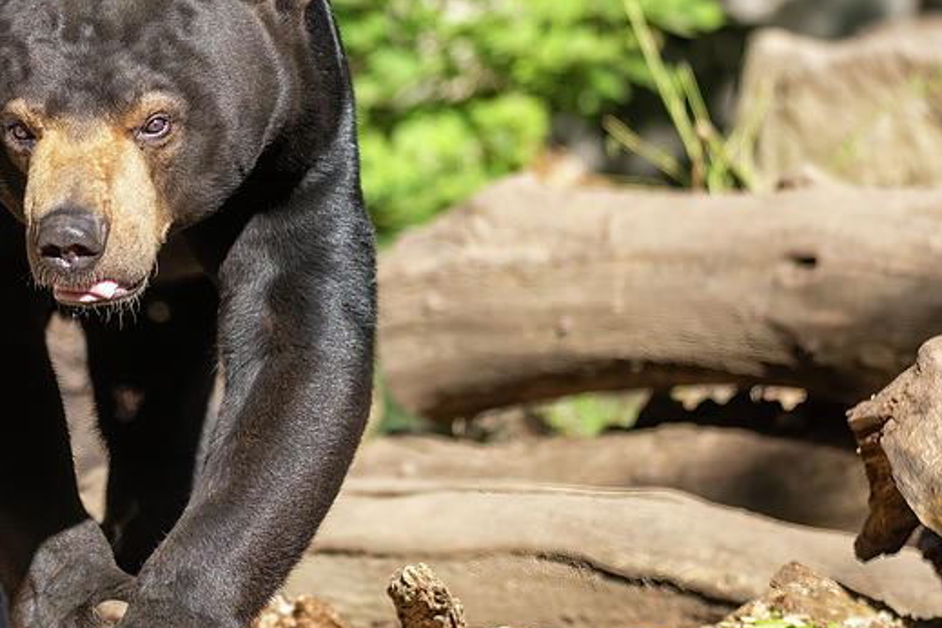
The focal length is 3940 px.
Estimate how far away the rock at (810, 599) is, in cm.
677.7
